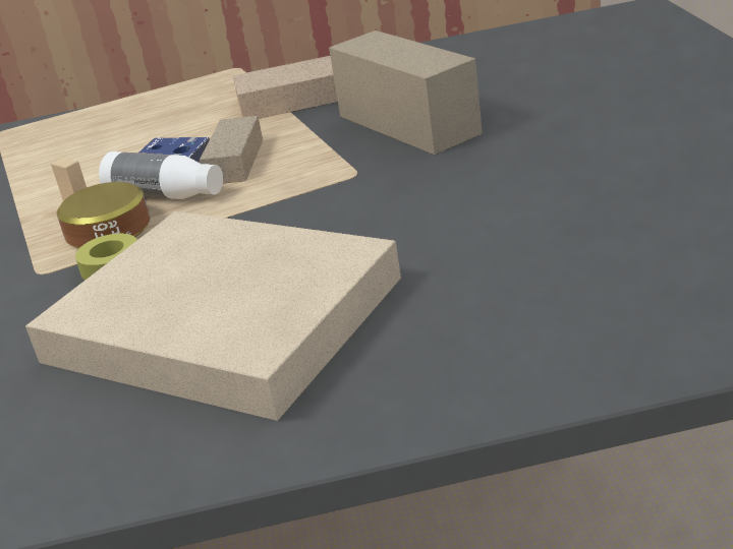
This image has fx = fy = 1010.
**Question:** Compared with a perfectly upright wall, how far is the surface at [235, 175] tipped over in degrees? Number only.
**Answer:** 0

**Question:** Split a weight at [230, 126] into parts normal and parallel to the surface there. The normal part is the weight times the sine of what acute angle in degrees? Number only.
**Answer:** 90

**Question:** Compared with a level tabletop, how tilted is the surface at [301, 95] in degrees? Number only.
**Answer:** 90

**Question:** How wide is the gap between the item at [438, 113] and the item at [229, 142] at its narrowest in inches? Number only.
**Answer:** 4

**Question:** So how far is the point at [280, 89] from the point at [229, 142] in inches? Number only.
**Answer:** 6

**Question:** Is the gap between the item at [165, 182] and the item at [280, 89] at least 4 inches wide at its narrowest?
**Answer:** Yep.

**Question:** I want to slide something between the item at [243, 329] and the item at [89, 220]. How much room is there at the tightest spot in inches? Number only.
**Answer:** 2

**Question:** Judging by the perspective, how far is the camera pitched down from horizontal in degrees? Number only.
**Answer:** 30

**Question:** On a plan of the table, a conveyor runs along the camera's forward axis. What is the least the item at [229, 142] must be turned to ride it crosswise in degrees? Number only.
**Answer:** 86

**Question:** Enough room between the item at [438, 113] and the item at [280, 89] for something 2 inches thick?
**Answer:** Nope.

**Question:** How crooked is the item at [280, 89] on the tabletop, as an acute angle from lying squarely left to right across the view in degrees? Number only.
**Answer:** 12

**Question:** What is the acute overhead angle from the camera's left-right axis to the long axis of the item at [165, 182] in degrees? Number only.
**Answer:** 24

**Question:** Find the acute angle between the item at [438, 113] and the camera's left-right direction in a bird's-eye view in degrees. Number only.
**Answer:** 54

